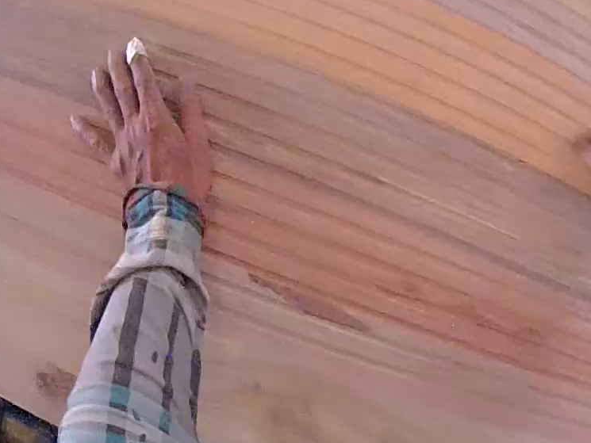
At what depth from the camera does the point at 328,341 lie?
0.45 metres

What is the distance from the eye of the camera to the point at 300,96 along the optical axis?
43.4 cm

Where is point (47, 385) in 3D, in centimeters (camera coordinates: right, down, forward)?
(-27.8, 16.5, 46.0)

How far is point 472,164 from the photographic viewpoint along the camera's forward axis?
1.429ft

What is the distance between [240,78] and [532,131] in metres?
0.28

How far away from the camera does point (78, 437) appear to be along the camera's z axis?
0.26 m

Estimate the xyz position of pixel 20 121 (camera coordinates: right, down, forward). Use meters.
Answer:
(-0.292, -0.108, 0.445)

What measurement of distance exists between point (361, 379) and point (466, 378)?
0.11 metres

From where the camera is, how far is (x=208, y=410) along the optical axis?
0.47m

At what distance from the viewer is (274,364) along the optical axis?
0.46 m

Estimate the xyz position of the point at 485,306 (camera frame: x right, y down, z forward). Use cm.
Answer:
(18.3, 8.1, 44.1)

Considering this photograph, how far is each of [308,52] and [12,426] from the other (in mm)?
489

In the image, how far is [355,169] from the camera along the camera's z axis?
439 millimetres

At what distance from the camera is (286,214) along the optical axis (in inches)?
17.53

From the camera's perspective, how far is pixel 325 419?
45.8 centimetres
